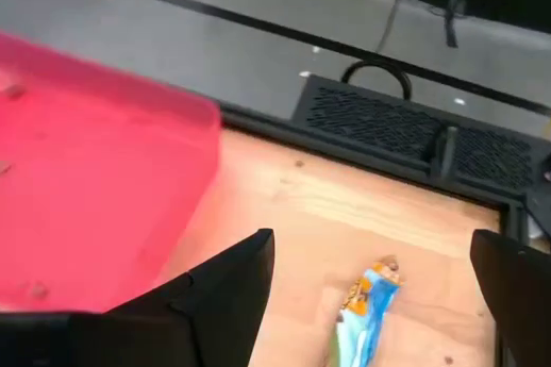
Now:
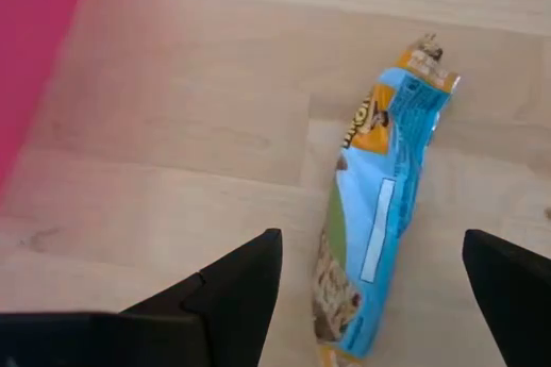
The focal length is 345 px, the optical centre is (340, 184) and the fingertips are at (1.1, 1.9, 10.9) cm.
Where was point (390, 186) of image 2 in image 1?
[364, 334]
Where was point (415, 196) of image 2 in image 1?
[377, 341]
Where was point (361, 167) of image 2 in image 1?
[350, 321]
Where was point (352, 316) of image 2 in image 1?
out of view
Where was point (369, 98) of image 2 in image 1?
[358, 282]
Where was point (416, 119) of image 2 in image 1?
[381, 299]
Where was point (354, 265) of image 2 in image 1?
out of view
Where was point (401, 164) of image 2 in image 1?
[371, 323]
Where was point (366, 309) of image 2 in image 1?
out of view
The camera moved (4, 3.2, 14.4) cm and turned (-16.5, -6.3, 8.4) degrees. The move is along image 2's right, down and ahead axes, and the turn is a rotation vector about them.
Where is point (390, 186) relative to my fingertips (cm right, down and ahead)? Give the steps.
Same point in image 1: (364, 334)
Lens distortion: small, but there's too little parallax to triangulate reliably
Depth ~ 13.8 cm
Right of the camera = (x - centre x) * depth / focal length = (390 - 340) * 13.8 / 345 = 2.0 cm
Down from the camera = (y - centre y) * depth / focal length = (186 - 184) * 13.8 / 345 = 0.1 cm
Offset = (right, down, depth) - fingertips = (2.0, 0.1, 13.8) - (1.1, 1.9, 10.9) = (0.9, -1.8, 2.9) cm
Between the fingers? no
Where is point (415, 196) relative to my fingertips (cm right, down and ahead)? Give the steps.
Same point in image 1: (377, 341)
Lens distortion: small, but there's too little parallax to triangulate reliably
Depth ~ 14.4 cm
Right of the camera = (x - centre x) * depth / focal length = (415 - 340) * 14.4 / 345 = 3.1 cm
Down from the camera = (y - centre y) * depth / focal length = (196 - 184) * 14.4 / 345 = 0.5 cm
Offset = (right, down, depth) - fingertips = (3.1, 0.5, 14.4) - (1.1, 1.9, 10.9) = (2.0, -1.4, 3.5) cm
Between the fingers? no
